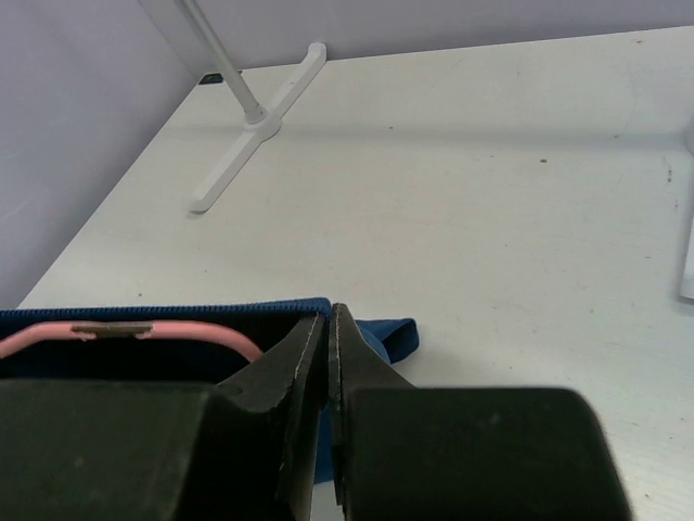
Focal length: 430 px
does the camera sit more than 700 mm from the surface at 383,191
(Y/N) N.
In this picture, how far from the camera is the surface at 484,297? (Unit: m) 0.393 m.
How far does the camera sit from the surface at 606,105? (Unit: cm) 46.1 cm.
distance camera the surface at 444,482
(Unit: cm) 3.2 cm.
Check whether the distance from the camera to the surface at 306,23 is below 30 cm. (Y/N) N.
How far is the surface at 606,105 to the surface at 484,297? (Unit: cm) 26.8 cm.
